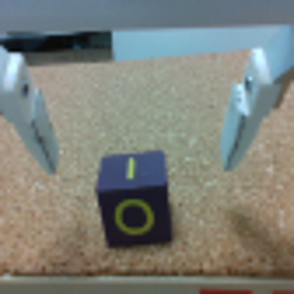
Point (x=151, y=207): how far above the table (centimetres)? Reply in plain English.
It's 2.4 centimetres up.
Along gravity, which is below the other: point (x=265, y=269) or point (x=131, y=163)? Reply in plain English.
It's point (x=265, y=269).
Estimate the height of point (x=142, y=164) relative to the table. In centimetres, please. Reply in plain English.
It's 3.6 centimetres up.
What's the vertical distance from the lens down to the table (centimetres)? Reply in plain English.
It's 13.1 centimetres up.
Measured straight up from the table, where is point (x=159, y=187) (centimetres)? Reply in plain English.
It's 3.4 centimetres up.
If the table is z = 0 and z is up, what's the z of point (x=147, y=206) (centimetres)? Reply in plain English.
It's 2.5 centimetres up.
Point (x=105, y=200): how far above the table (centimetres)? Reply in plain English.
It's 3.0 centimetres up.
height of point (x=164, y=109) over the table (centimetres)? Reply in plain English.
It's 0.0 centimetres up.
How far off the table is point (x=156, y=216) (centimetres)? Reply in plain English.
It's 1.8 centimetres up.
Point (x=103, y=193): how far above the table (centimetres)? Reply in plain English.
Its height is 3.4 centimetres.
